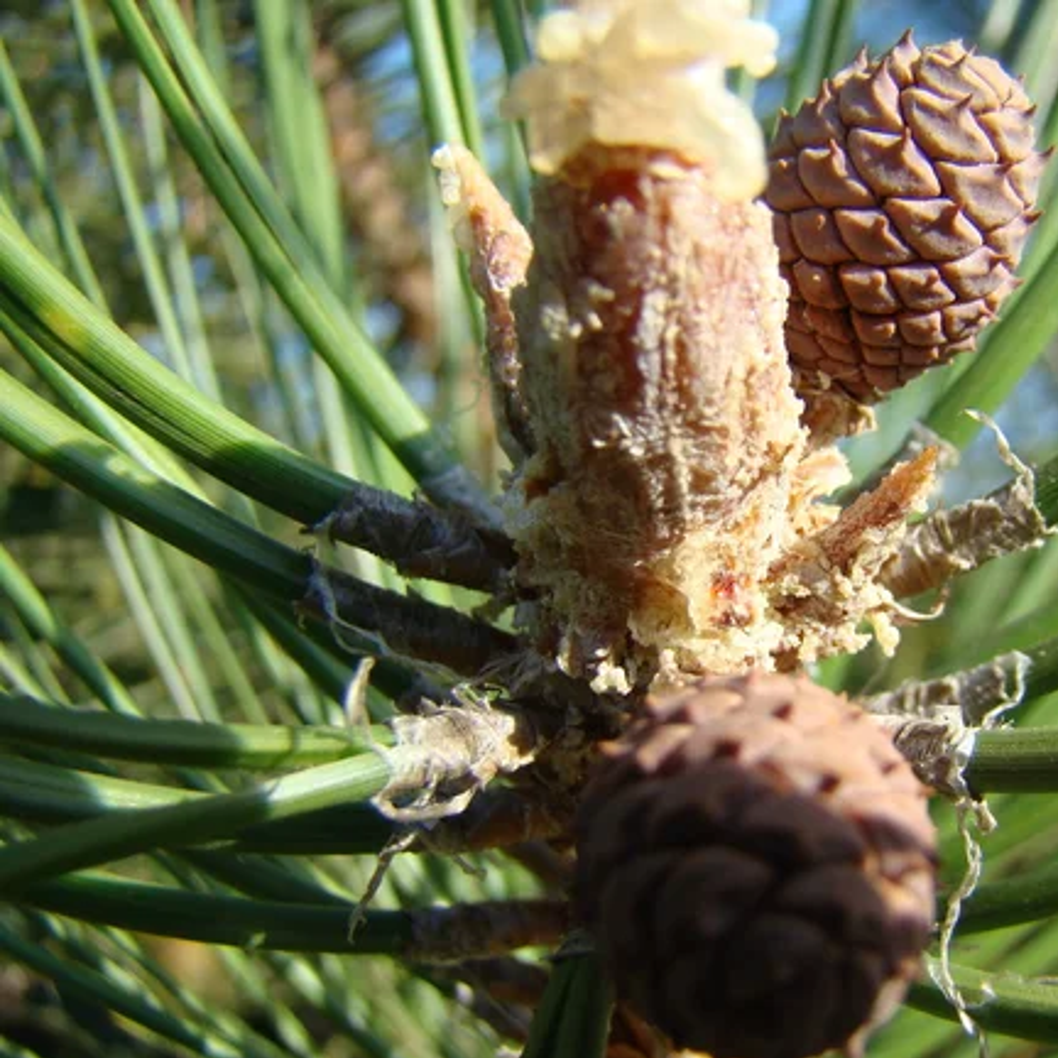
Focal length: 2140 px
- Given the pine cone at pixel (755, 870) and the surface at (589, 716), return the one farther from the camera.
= surface at (589, 716)
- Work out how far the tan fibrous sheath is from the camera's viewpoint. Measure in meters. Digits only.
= 0.091
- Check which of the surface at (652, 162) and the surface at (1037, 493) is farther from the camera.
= surface at (1037, 493)
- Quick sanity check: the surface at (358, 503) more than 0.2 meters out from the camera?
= no
